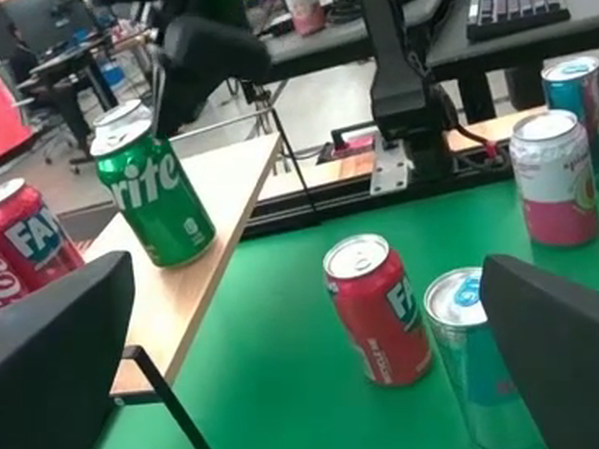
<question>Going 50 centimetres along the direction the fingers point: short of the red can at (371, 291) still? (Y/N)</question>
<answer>N.</answer>
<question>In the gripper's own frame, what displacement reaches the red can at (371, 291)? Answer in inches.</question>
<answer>2.9 inches to the right, then 6.4 inches down, then 10.1 inches forward.</answer>
